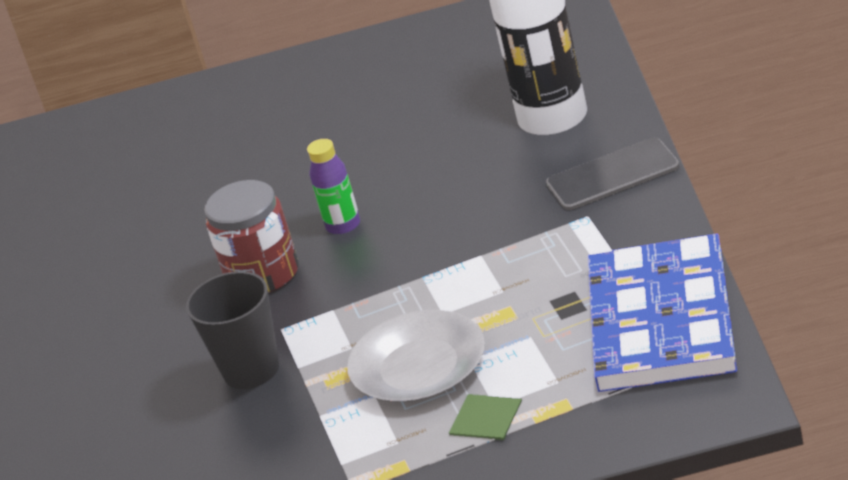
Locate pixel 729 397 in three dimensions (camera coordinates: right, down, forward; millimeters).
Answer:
(314, 162, 2318)

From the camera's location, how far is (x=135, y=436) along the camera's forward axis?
8.132 feet

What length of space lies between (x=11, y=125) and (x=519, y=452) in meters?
1.079

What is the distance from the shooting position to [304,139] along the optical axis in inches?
113.89

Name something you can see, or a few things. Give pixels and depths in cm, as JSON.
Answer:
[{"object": "cup", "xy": [236, 327], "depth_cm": 243.8}, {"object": "plate", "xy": [415, 355], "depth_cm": 247.7}]

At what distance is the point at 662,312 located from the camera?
95.09 inches

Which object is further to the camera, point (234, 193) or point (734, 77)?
point (734, 77)

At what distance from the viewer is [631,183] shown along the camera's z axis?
2647 mm

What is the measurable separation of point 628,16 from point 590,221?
2.094 m

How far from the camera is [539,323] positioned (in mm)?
2481

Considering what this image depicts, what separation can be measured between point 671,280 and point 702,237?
0.079m

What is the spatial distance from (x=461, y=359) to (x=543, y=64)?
44.9 centimetres

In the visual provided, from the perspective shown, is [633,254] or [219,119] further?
[219,119]

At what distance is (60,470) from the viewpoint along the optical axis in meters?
2.459

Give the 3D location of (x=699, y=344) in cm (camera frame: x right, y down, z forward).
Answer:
(28.9, 10.9, 235.9)

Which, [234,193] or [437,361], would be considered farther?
[234,193]

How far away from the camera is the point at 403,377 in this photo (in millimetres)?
2451

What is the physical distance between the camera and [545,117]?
9.073 feet
